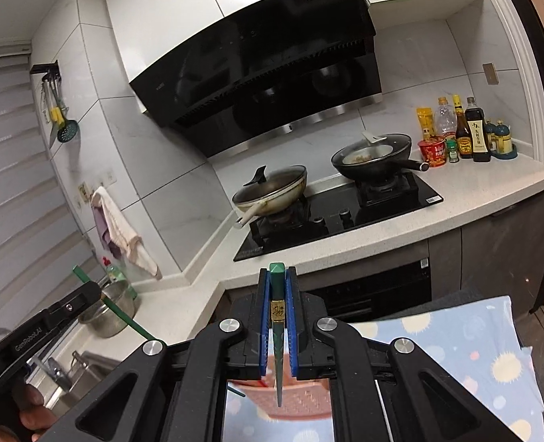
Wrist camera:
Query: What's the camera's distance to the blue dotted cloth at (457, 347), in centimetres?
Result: 31.9 cm
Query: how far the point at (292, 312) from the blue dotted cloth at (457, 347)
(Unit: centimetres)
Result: 45.3 cm
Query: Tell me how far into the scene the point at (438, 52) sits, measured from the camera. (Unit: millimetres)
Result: 792 mm
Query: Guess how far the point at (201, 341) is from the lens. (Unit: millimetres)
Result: 68 mm
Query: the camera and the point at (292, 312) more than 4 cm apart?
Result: Yep
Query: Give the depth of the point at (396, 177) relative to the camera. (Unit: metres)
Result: 0.861 m
